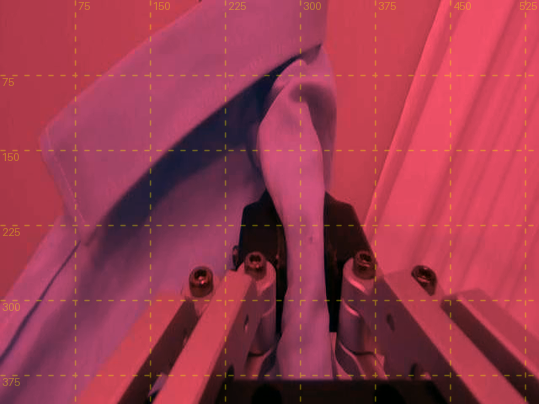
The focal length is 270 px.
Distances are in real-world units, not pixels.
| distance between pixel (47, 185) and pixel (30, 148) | 4.3 cm |
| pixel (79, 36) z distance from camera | 38.9 cm |
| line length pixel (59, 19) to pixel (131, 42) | 9.1 cm |
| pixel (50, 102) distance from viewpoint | 38.2 cm |
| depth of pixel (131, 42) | 41.6 cm |
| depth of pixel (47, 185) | 39.1 cm |
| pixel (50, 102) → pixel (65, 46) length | 6.4 cm |
